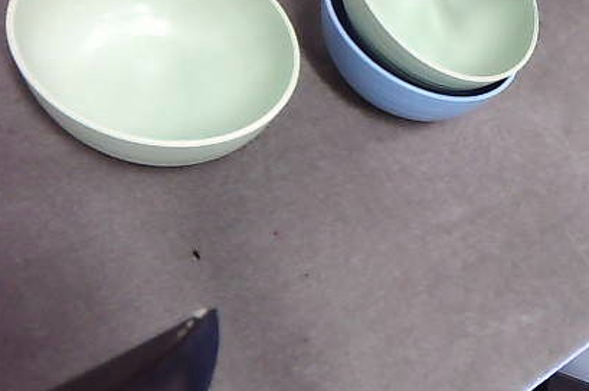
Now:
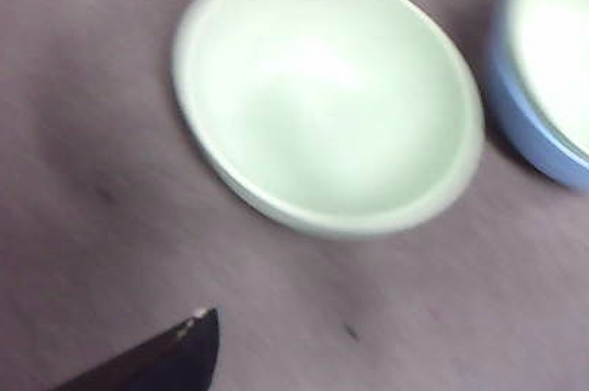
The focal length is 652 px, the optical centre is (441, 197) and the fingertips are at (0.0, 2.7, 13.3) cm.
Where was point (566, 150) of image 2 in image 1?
[404, 82]
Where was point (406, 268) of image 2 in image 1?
[250, 198]
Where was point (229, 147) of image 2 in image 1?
[69, 99]
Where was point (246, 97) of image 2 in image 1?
[83, 56]
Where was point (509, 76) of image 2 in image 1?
[342, 23]
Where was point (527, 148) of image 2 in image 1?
[367, 89]
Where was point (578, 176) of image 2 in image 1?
[416, 105]
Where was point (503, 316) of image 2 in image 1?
[347, 236]
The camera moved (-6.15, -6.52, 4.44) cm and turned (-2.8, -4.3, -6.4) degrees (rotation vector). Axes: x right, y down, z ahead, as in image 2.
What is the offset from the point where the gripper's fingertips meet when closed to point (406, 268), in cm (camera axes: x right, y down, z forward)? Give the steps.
In image 1: (250, 198)
Lens distortion: small
Without the rotation = (250, 198) rotated by (2.8, 4.3, 6.4) degrees = (305, 148)
Disparity in y = 148 − 268 = -120 px
Pixels from centre = 148 − 197 = -49 px
Depth = (focal length × move down − pixels from centre × move ahead) / disparity = (652 × (-6.52) − (-49) × 4.44) / (-120) = (-4251.04 − (-217.56)) / (-120) = -4033.48 / (-120) = 33.6 cm
Right of the camera = (x − centre x) × depth / focal length = (406 − 441) × 33.6 / 652 = -1.8 cm
Down from the camera = (y − centre y) × depth / focal length = (268 − 197) × 33.6 / 652 = 3.7 cm
From the fingertips = (right, down, depth) − fingertips = (-1.8, 3.7, 33.6) − (0.0, 2.7, 13.3) = (-1.8, 1.0, 20.3) cm
If I closed now, would that point be between the fingertips? no
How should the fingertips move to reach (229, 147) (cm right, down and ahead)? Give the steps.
In image 1: (69, 99)
Lens distortion: small
Without the rotation = (69, 99) rotated by (2.8, 4.3, 6.4) degrees = (142, 33)
Disparity in y = 33 − 147 = -114 px
Pixels from centre = 33 − 197 = -164 px
Depth = (focal length × move down − pixels from centre × move ahead) / disparity = (652 × (-6.52) − (-164) × 4.44) / (-114) = (-4251.04 − (-728.16)) / (-114) = -3522.88 / (-114) = 30.9 cm
Right of the camera = (x − centre x) × depth / focal length = (229 − 441) × 30.9 / 652 = -10.0 cm
Down from the camera = (y − centre y) × depth / focal length = (147 − 197) × 30.9 / 652 = -2.4 cm
From the fingertips = (right, down, depth) − fingertips = (-10.0, -2.4, 30.9) − (0.0, 2.7, 13.3) = (-10.0, -5.1, 17.6) cm
If I closed now, would that point be between the fingertips? no
